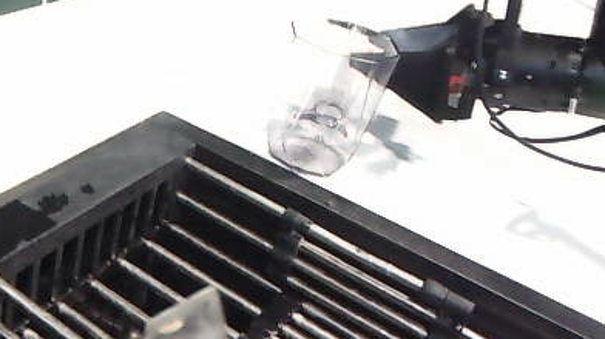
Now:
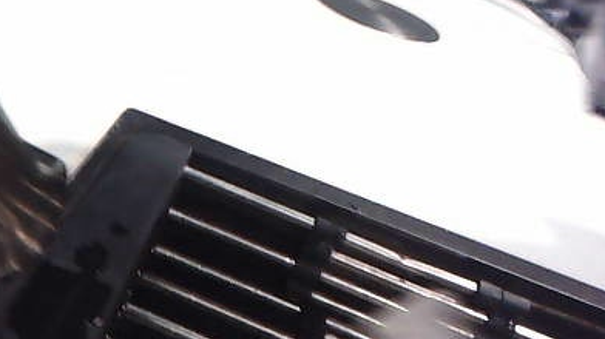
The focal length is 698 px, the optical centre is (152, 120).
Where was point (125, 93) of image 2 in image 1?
[171, 100]
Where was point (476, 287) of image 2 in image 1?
[422, 284]
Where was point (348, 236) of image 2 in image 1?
[313, 227]
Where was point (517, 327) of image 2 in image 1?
[467, 331]
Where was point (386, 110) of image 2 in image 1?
[446, 134]
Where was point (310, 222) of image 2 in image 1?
[281, 211]
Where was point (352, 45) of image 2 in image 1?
hidden
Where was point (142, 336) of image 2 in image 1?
[124, 284]
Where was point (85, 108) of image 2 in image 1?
[126, 108]
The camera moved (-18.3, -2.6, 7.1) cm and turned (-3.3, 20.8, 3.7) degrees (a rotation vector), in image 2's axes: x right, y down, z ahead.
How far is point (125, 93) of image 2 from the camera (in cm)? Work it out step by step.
In image 1: (171, 100)
Lens distortion: small
Corrected for the turn = (171, 100) rotated by (3.3, -20.8, -3.7) degrees = (-95, 64)
Shift in x = -95 - 125 = -220 px
Pixels from centre = -95 - 152 = -247 px
Depth = (focal length · move right - pixels from centre · move ahead) / shift = (698 · (-18.3) - (-247) · 7.1) / (-220) = (-12773.4 - (-1753.7)) / (-220) = -11019.7 / (-220) = 50.1 cm
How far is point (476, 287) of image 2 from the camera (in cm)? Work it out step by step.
In image 1: (422, 284)
Lens distortion: small
Corrected for the turn = (422, 284) rotated by (3.3, -20.8, -3.7) degrees = (163, 224)
Shift in x = 163 - 476 = -313 px
Pixels from centre = 163 - 152 = 11 px
Depth = (focal length · move right - pixels from centre · move ahead) / shift = (698 · (-18.3) - 11 · 7.1) / (-313) = (-12773.4 - 78.1) / (-313) = -12851.5 / (-313) = 41.1 cm
